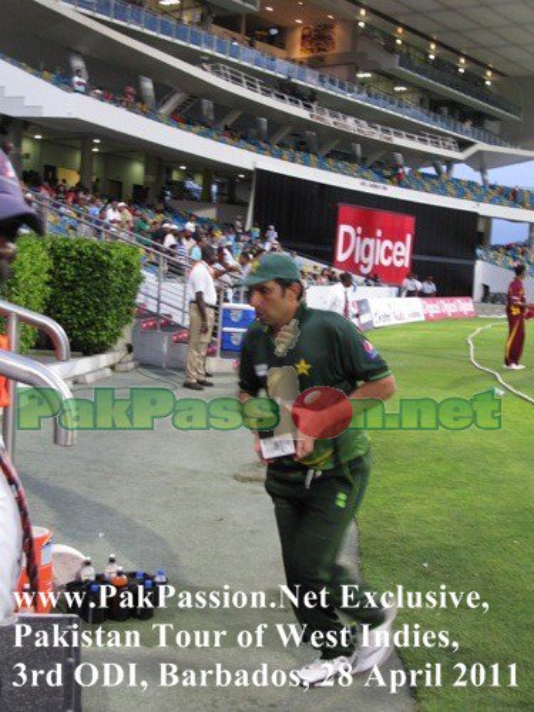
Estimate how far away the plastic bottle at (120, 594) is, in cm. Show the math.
Opposite edges: (118, 570), (119, 621)
Actual span ≈ 26.9 cm
Span in pixels = √((119 − 118)² + (621 − 570)²) = 51 px
Focal length ≈ 870 px
Depth = focal length × actual span / span in pixels = 870 × 26.9 / 51 = 458.9 cm
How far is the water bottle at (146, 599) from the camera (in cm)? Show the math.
Opposite edges: (148, 578), (145, 619)
Actual span ≈ 21.9 cm
Span in pixels = √((148 − 145)² + (619 − 578)²) = 41 px
Depth = focal length × actual span / span in pixels = 870 × 21.9 / 41 = 464.7 cm
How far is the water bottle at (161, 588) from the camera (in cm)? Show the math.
Opposite edges: (161, 570), (161, 607)
Actual span ≈ 20.5 cm
Span in pixels = 607 − 570 = 37 px
Depth = focal length × actual span / span in pixels = 870 × 20.5 / 37 = 482.0 cm
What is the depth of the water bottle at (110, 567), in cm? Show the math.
Opposite edges: (115, 554), (107, 579)
Actual span ≈ 14.0 cm
Span in pixels = √((115 − 107)² + (579 − 554)²) = 26 px
Depth = focal length × actual span / span in pixels = 870 × 14.0 / 26 = 468.5 cm
